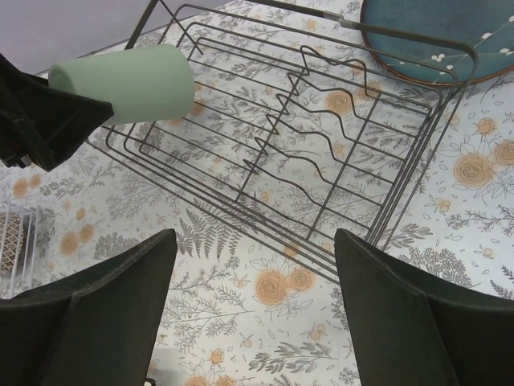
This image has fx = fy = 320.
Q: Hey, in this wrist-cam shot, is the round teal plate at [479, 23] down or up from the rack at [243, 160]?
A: up
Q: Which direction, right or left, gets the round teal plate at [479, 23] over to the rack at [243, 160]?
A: left
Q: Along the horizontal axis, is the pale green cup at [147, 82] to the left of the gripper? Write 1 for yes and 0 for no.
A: 1
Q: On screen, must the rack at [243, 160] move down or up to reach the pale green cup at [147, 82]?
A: up
